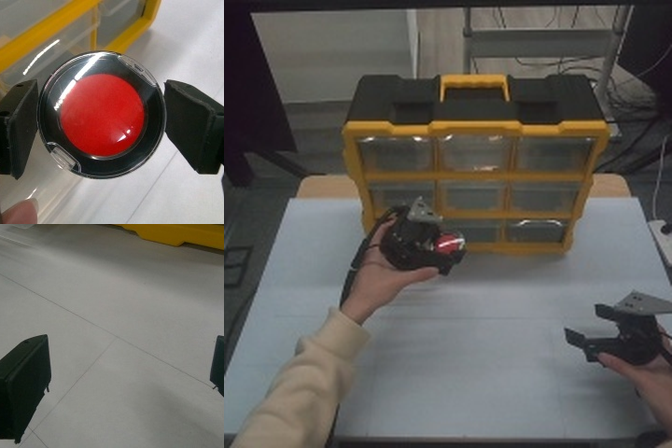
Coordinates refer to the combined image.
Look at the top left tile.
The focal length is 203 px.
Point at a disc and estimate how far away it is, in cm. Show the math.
Position in the image: (102, 114)
Edges: (37, 114), (165, 114)
Apparent span = 165 − 37 = 128 px
Actual span ≈ 5.7 cm
Depth = focal length × actual span / apparent span = 203 × 5.7 / 128 = 9.0 cm
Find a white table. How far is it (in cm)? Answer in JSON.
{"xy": [216, 56], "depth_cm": 31.2}
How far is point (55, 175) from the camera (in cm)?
22.5
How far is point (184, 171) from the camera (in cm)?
22.8
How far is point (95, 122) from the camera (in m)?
0.089
